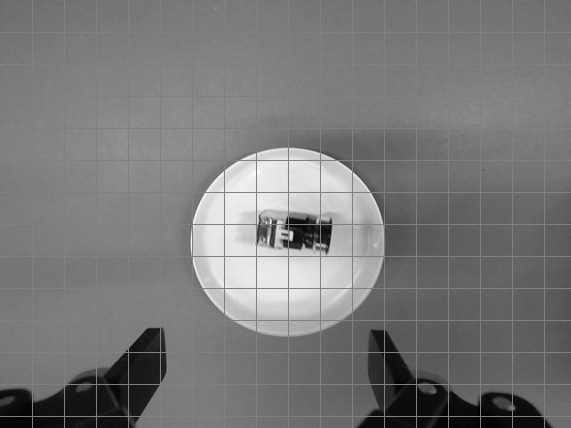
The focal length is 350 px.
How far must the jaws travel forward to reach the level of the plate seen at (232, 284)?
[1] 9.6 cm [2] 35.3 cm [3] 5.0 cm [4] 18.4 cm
4
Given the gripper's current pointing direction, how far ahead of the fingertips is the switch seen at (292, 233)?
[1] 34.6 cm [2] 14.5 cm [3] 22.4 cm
2
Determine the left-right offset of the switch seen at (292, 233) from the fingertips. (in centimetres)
1.3 cm to the right
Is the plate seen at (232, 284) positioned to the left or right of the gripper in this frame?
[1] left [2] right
1
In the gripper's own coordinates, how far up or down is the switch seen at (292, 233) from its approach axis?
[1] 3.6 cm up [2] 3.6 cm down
1
